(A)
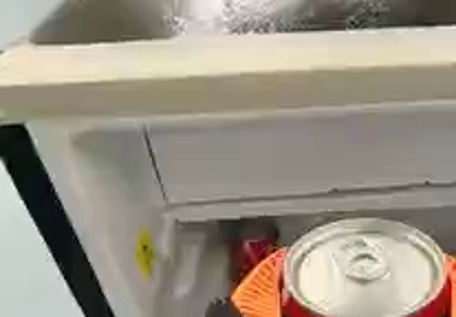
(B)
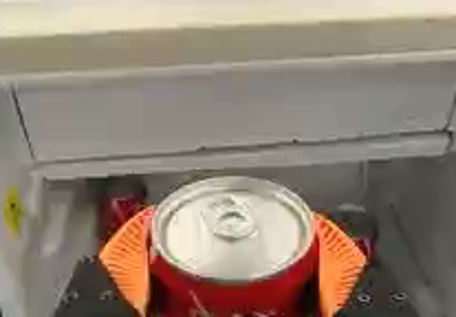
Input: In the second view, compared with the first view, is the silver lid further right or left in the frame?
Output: left
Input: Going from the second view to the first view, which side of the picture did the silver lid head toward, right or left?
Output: right
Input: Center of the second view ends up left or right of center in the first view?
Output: right
